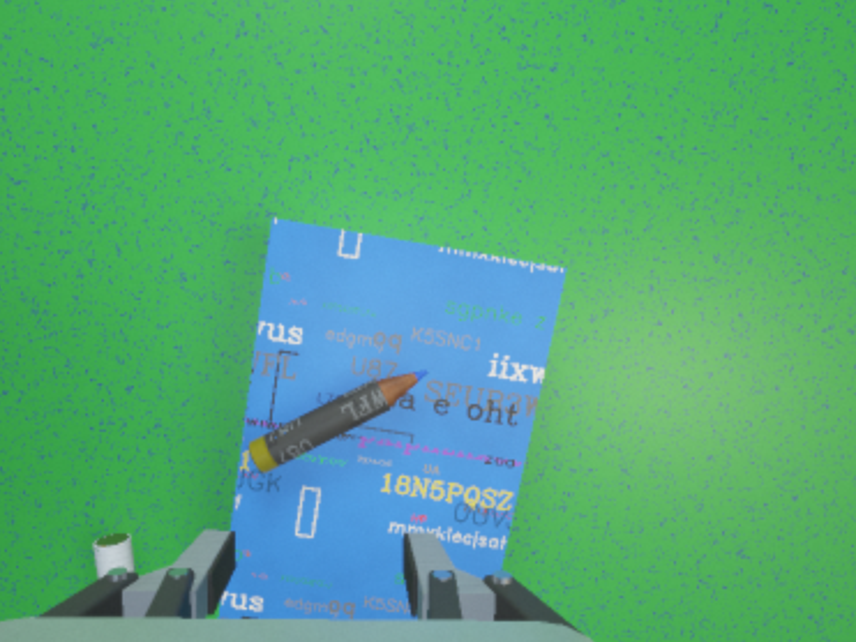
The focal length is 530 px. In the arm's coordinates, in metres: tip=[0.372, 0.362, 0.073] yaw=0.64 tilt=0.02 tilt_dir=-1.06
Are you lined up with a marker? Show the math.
Marker: at (331, 421)
Going straight down, the gripper lands at: (331, 469)
Gap right in the picture ≈ 0.000 m
Gap up in the picture ≈ 0.026 m
Picture right, in the arm's axes = (cos(yaw), sin(yaw)) = (cos(0.64), sin(0.64)) = (0.802, 0.597)
Picture up, in the arm's axes = (-sin(yaw), cos(yaw)) = (-0.597, 0.802)
Move = gap right × picture right + gap up × picture up = 0.000 × (0.802, 0.597) + 0.026 × (-0.597, 0.802) = (-0.016, 0.021) m
Goal = tip + move = (0.372, 0.362) + (-0.016, 0.021) = (0.356, 0.383) m
Length of the move = √((-0.016)² + 0.021²) = 0.026 m
Lined up (within 0.02 m)? 0.026 ≥ 0.02, so no
